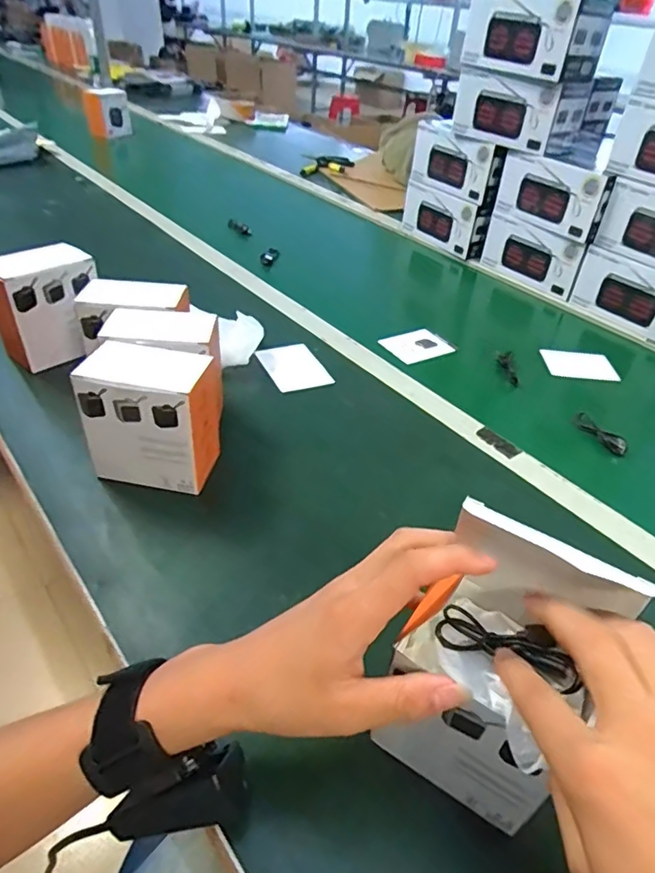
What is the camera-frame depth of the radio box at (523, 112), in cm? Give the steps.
Opposite edges: (454, 107), (583, 121)
Real size across the line of sight ~ 21.9 cm
Size in pixels = sqrt((583 - 454)**2 + (121 - 107)**2) = 130 px
Focal length ~ 540 px
Depth = focal length * real size / size in pixels = 540 * 21.9 / 130 = 91.0 cm
